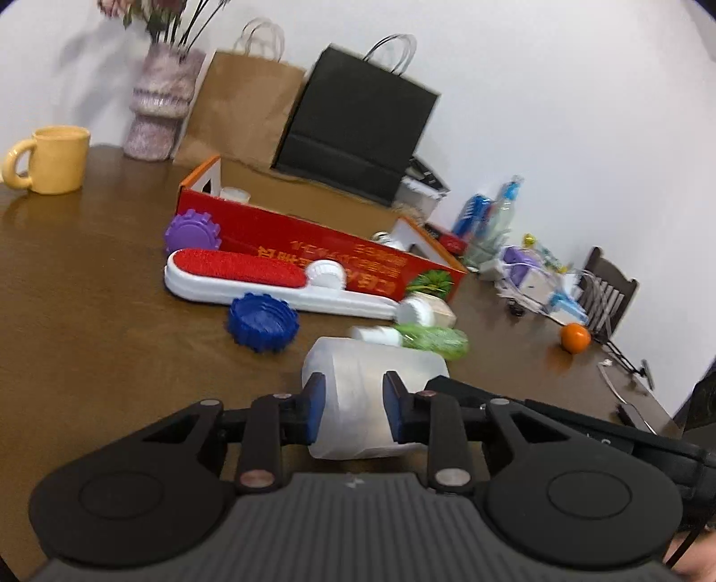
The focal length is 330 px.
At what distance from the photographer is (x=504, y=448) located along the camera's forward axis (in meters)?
0.073

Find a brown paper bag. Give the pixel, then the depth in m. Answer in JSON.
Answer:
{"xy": [241, 107], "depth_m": 0.562}

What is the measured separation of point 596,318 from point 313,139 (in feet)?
3.795

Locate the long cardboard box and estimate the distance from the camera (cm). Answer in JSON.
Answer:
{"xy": [313, 250], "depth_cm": 32.5}

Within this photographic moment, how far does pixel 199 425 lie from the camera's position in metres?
0.079

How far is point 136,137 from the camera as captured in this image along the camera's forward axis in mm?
499

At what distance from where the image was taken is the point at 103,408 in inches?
5.45

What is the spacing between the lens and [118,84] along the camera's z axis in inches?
19.55

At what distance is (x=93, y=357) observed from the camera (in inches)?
6.34

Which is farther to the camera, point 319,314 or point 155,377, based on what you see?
point 319,314

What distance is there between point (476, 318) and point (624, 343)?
1.316 meters

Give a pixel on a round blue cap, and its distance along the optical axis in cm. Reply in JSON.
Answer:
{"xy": [262, 323], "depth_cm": 23.5}

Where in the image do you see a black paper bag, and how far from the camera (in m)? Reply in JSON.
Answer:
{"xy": [358, 130], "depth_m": 0.598}

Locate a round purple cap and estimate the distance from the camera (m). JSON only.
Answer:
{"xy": [193, 233], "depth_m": 0.265}

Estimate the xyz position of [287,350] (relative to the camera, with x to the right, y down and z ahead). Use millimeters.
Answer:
(-53, 40, 252)

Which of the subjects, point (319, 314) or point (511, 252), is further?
point (511, 252)

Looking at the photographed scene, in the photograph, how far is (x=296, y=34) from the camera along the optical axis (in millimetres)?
546

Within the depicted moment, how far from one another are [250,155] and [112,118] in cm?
38.4

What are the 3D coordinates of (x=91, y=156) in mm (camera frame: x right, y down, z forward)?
(-508, -272, 446)

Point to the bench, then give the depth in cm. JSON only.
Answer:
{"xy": [90, 313], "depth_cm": 18.6}

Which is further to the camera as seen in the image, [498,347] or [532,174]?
[532,174]

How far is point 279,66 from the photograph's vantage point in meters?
0.541

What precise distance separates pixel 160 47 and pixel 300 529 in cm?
71.4
